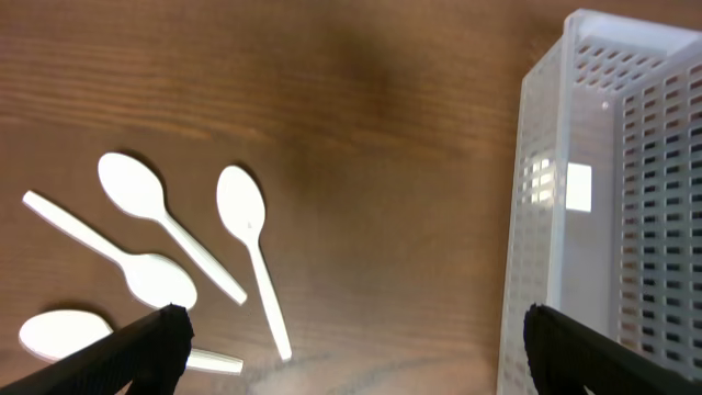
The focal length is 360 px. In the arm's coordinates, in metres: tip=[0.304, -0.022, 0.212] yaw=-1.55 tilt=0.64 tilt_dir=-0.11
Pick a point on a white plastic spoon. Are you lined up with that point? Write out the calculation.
White plastic spoon: at (129, 182)
Spot straight below the gripper: (326, 280)
Error right in the image: about -0.171 m
Error up in the image: about 0.081 m
Image right, in the arm's axes = (cos(yaw), sin(yaw)) = (cos(-1.55), sin(-1.55)) = (0.021, -1.000)
Image up, in the arm's axes = (-sin(yaw), cos(yaw)) = (1.000, 0.021)
Move = error right * image right + error up * image up = -0.171 * (0.021, -1.000) + 0.081 * (1.000, 0.021) = (0.077, 0.173) m
New position = tip + move = (0.304, -0.022) + (0.077, 0.173) = (0.381, 0.151) m
Distance to move = sqrt(0.077^2 + 0.173^2) = 0.189 m
Lined up (within 0.02 m)? 0.189 >= 0.02, so no
